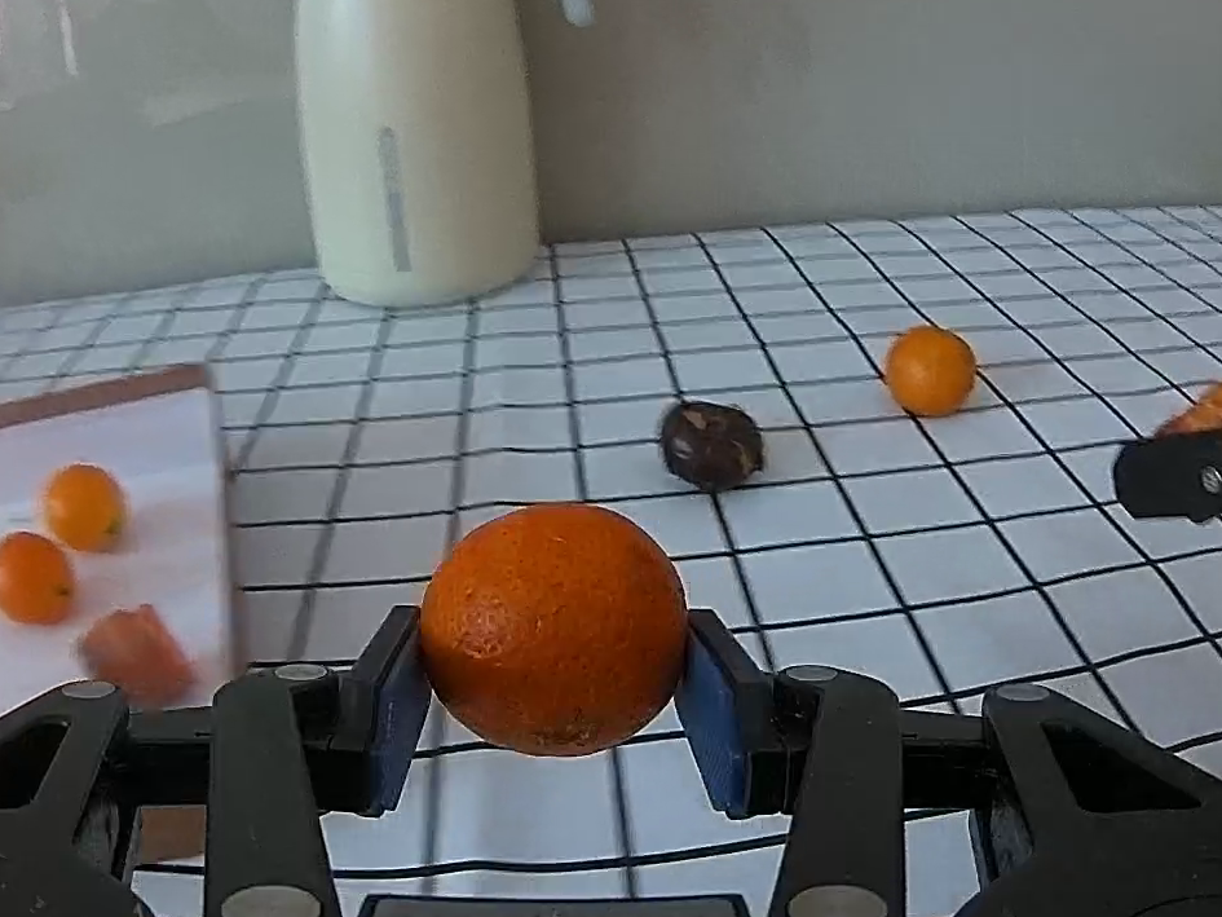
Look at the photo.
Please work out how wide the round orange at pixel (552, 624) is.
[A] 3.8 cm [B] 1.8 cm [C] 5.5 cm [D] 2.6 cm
[A] 3.8 cm
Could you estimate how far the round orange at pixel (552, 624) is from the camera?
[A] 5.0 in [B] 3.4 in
[A] 5.0 in
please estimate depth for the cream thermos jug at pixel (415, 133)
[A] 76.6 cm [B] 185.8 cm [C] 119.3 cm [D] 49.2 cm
[D] 49.2 cm
